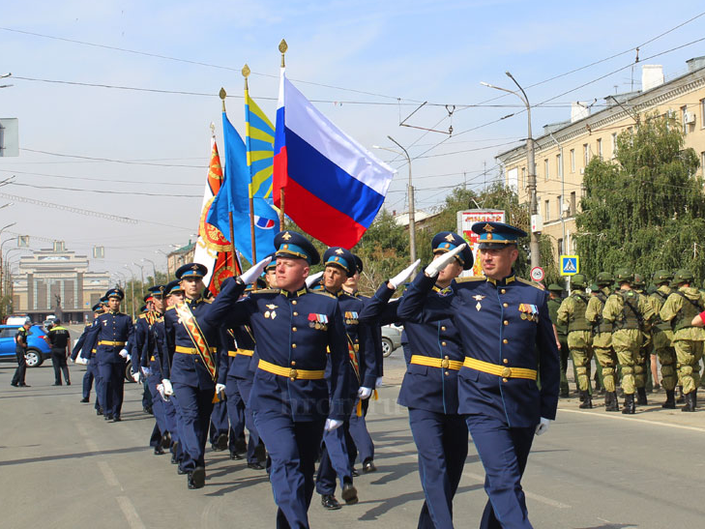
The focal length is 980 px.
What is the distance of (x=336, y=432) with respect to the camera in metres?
8.49

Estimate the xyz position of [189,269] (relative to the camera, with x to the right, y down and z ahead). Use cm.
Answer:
(-160, 5, 954)

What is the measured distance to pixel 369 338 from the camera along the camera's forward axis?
8.67 meters

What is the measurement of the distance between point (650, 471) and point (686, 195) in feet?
114

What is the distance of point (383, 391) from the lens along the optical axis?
20801 mm

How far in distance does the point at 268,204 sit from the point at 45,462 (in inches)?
171

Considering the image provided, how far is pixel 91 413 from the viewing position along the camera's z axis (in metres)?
17.5

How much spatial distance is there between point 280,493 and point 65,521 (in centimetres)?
264

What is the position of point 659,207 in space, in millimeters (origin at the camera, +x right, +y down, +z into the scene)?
(13121, -2441, 41775)

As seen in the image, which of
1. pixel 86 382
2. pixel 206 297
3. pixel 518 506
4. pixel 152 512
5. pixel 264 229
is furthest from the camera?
pixel 86 382

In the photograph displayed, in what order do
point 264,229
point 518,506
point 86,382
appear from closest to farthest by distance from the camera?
point 518,506, point 264,229, point 86,382

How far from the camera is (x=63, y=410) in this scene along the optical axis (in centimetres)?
1830

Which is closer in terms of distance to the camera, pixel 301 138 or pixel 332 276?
pixel 332 276

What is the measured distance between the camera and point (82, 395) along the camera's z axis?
21.4 meters

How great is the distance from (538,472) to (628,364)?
17.2 feet

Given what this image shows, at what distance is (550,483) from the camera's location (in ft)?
28.8

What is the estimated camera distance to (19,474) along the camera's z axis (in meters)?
10.3

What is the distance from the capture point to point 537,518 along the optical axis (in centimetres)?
728

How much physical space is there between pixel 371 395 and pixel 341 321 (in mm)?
2166

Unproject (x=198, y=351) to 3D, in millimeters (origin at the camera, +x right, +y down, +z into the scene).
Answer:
(-1477, 836, 9371)

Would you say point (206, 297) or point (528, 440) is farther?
point (206, 297)

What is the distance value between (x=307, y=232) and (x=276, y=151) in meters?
0.98

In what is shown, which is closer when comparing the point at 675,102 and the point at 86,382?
the point at 86,382
